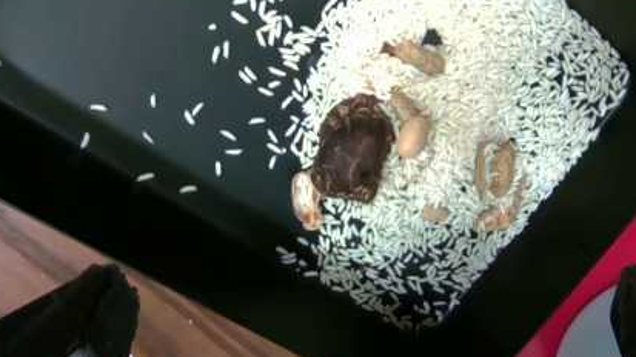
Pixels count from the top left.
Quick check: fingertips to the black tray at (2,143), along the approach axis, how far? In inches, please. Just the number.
3.3
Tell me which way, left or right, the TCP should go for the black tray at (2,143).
left
